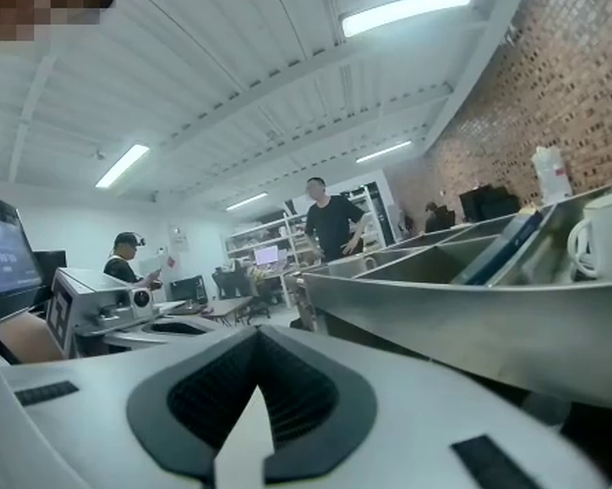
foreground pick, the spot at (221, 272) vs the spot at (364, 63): spot at (364, 63)
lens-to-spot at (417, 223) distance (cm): 395
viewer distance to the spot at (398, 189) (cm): 395
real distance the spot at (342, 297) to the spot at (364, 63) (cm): 245
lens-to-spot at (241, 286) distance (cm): 339
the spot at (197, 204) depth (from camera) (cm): 378
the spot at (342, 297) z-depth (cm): 34
